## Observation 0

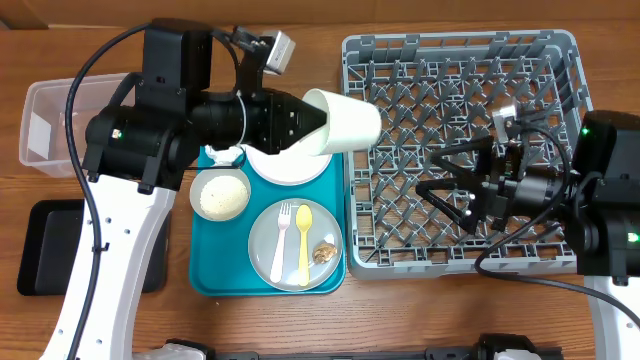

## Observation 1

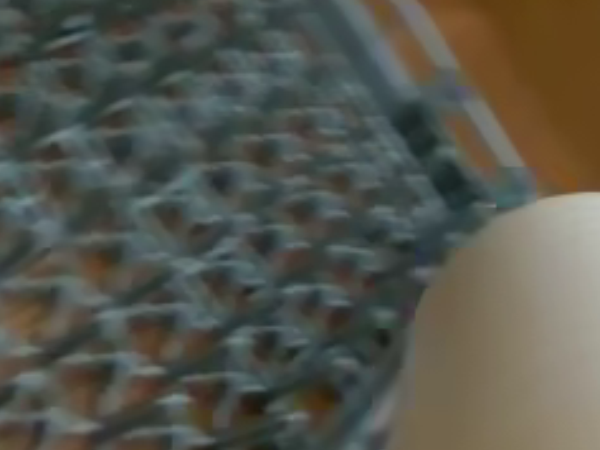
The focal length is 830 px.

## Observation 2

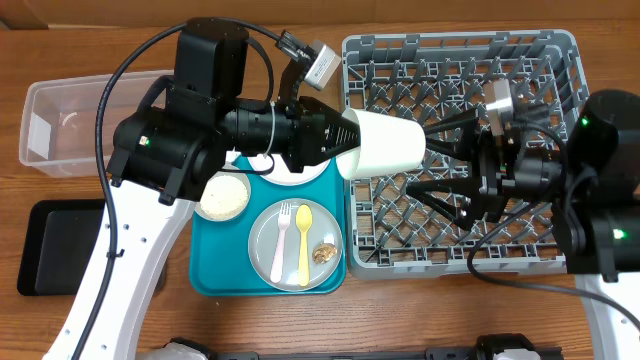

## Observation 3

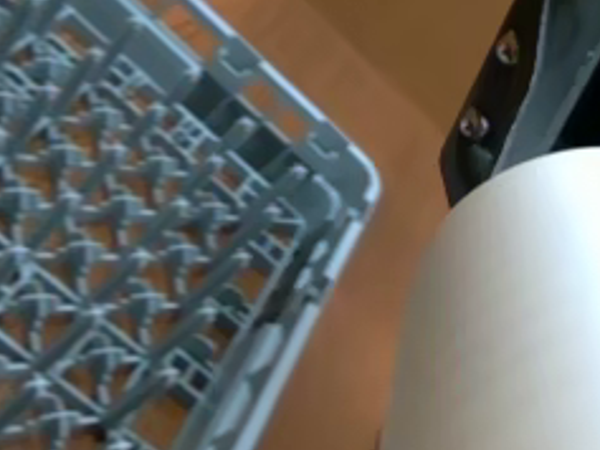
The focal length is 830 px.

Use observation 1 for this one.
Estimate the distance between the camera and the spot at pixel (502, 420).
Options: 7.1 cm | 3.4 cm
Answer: 7.1 cm
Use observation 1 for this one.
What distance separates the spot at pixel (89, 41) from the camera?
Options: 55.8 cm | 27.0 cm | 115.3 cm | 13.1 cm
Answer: 55.8 cm
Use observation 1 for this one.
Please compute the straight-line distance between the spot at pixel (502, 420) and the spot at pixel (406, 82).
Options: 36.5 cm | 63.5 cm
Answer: 63.5 cm
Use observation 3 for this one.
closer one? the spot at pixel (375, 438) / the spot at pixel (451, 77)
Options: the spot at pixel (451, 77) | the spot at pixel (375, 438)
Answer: the spot at pixel (375, 438)
